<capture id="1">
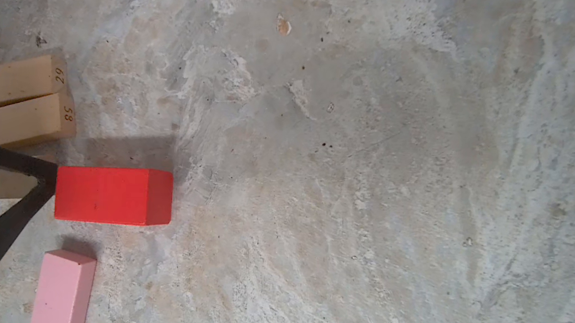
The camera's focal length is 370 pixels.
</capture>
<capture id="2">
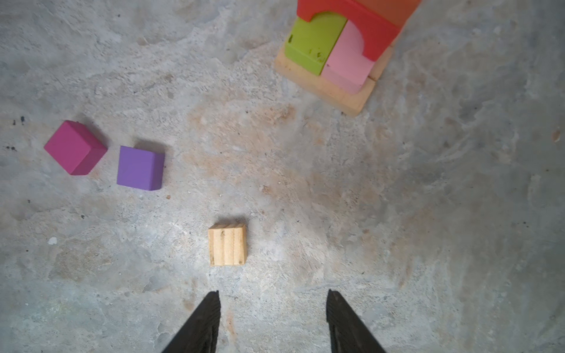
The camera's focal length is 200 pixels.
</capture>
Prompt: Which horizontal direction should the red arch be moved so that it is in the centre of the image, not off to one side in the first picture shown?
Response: right

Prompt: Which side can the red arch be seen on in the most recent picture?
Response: right

